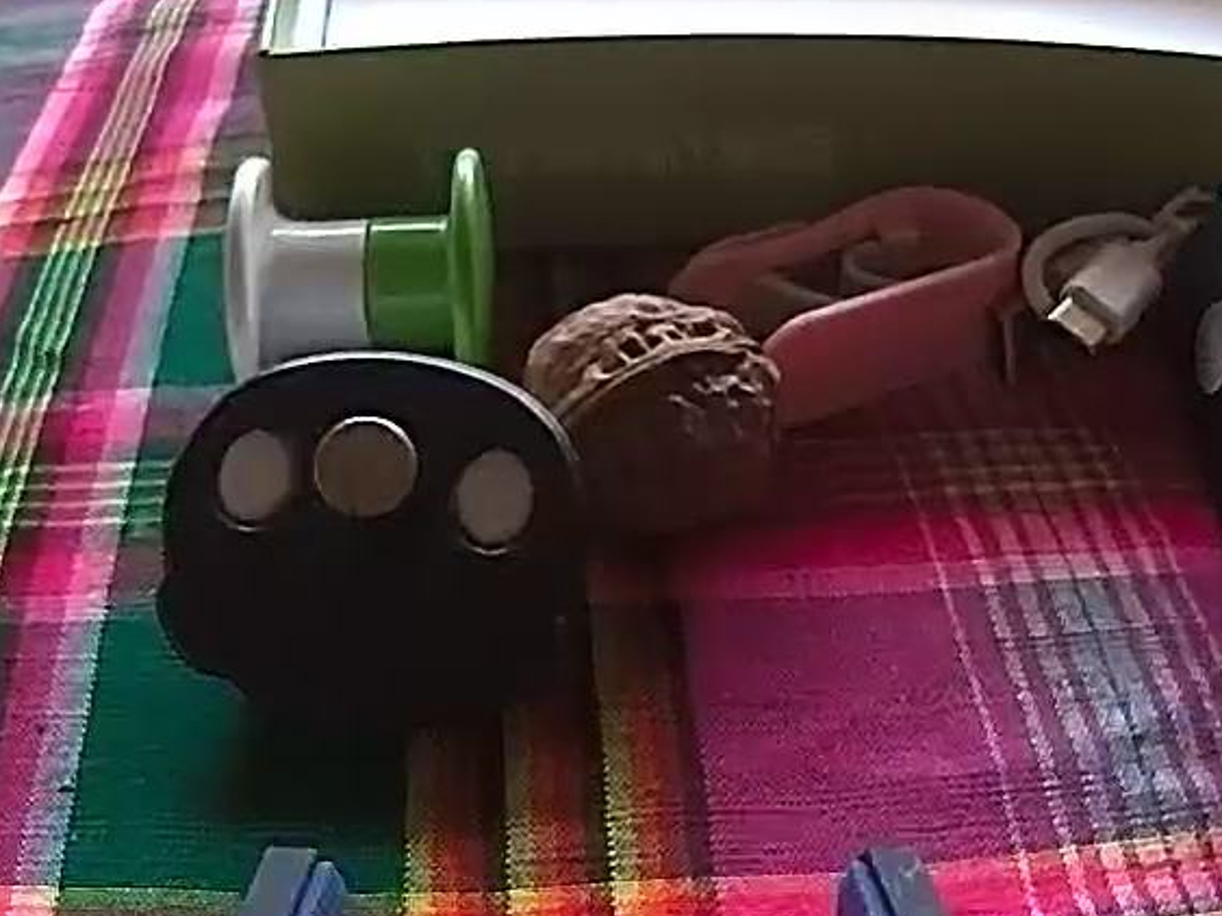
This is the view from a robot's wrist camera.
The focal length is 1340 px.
Between the green-and-white box near 1123,66 and the black round gadget near 374,526, which is further from where the shot was taken? The green-and-white box is the more distant one.
What's the actual width across the black round gadget near 374,526 (cm)? Round it. I'd estimate 4cm.
The black round gadget near 374,526 to the green-and-white box near 1123,66, how far (cm)? Round it. 13cm
